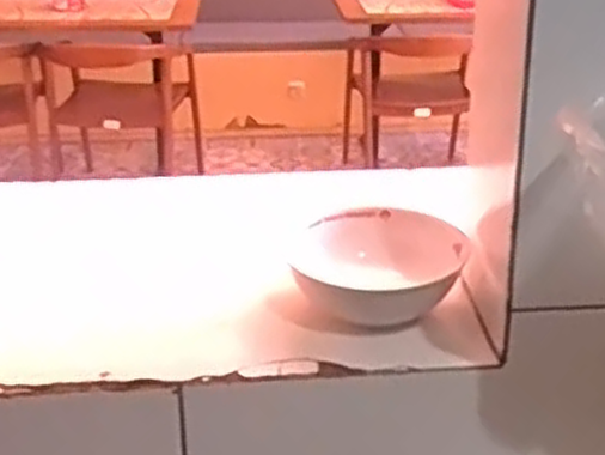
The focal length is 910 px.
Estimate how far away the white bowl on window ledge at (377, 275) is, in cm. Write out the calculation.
Edge pixels: (287, 260), (468, 260)
Physical size ≈ 15.1 cm
Apparent size = 468 − 287 = 181 px
Depth = focal length × physical size / apparent size = 910 × 15.1 / 181 = 75.9 cm
